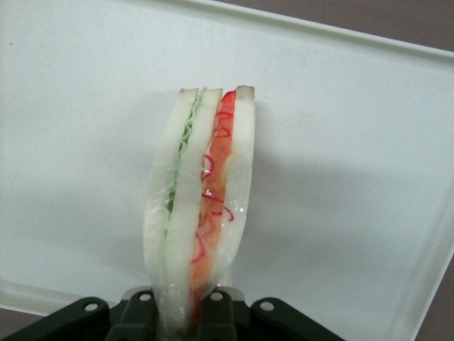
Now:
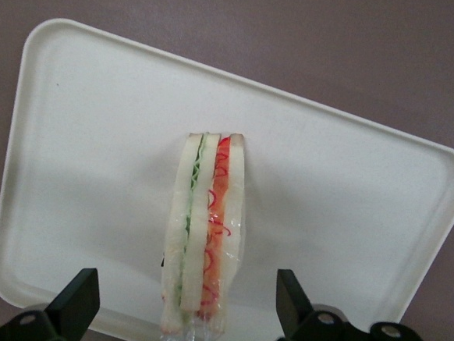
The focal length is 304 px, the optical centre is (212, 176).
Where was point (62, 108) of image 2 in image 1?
[21, 72]
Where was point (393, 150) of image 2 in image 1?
[420, 74]
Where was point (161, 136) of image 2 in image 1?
[139, 92]
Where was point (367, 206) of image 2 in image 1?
[394, 147]
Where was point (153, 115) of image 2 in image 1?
[127, 68]
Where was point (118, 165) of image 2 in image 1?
[94, 132]
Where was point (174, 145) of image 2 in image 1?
[156, 100]
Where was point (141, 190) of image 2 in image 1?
[125, 159]
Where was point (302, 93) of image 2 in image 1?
[301, 16]
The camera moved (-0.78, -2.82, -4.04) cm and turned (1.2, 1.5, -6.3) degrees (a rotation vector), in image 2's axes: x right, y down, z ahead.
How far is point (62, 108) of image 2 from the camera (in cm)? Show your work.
Same point in image 1: (21, 72)
Lens distortion: small
Without the rotation = (21, 72) rotated by (-1.2, -1.5, 6.3) degrees = (24, 57)
Shift in y = 57 − 108 = -51 px
Pixels from centre = 57 − 176 = -119 px
Depth = (focal length × move down − pixels from centre × move ahead) ÷ shift = (304 × (-2.82) − (-119) × (-4.04)) ÷ (-51) = (-857.28 − 480.76) ÷ (-51) = -1338.04 ÷ (-51) = 26.2 cm
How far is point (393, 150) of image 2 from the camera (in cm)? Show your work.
Same point in image 1: (420, 74)
Lens distortion: small
Without the rotation = (420, 74) rotated by (-1.2, -1.5, 6.3) degrees = (417, 105)
Shift in y = 105 − 150 = -45 px
Pixels from centre = 105 − 176 = -71 px
Depth = (focal length × move down − pixels from centre × move ahead) ÷ shift = (304 × (-2.82) − (-71) × (-4.04)) ÷ (-45) = (-857.28 − 286.84) ÷ (-45) = -1144.12 ÷ (-45) = 25.4 cm
